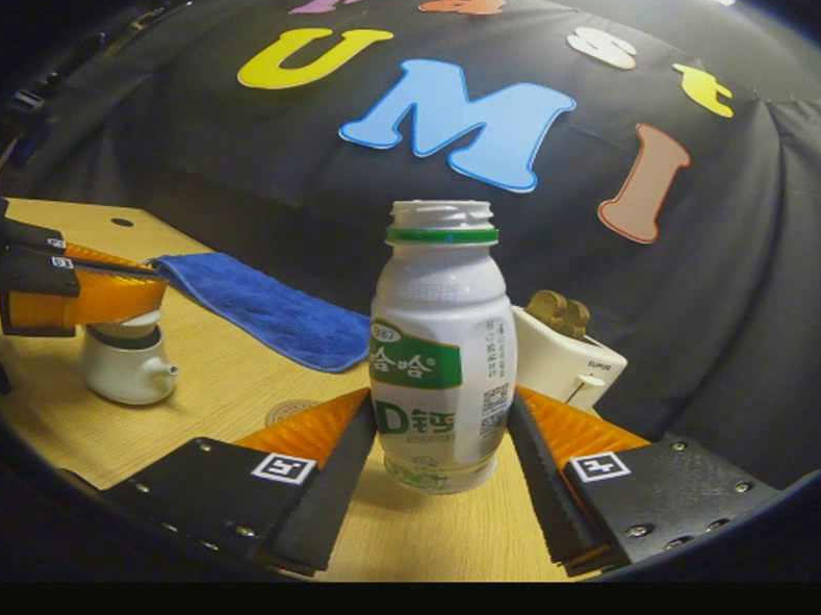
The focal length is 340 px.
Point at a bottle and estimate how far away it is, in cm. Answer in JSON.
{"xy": [444, 328], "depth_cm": 10.5}
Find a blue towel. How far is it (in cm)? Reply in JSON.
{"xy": [306, 328], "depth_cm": 41.0}
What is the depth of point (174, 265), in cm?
38.1
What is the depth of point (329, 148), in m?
0.570
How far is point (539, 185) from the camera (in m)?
0.523
